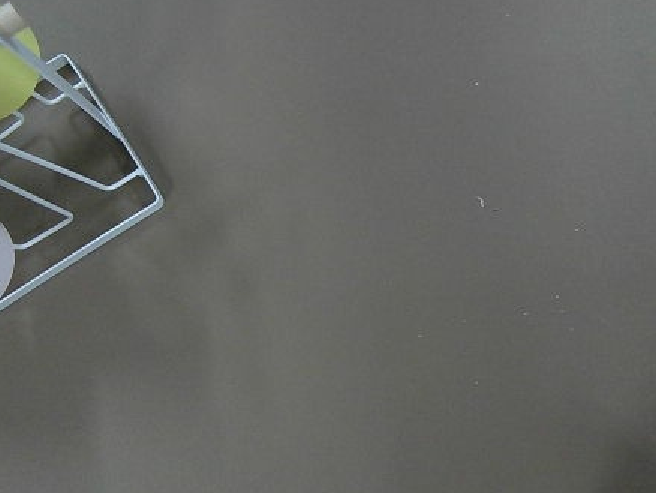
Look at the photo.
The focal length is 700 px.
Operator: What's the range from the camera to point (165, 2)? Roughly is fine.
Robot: That's 52 centimetres.
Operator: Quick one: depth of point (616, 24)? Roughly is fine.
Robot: About 51 centimetres.
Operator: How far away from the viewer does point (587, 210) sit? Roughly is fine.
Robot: 49 centimetres or so.
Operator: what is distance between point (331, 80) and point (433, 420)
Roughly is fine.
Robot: Roughly 25 centimetres.
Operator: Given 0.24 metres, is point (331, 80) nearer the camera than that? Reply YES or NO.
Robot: NO
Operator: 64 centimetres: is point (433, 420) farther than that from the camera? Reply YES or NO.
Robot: NO
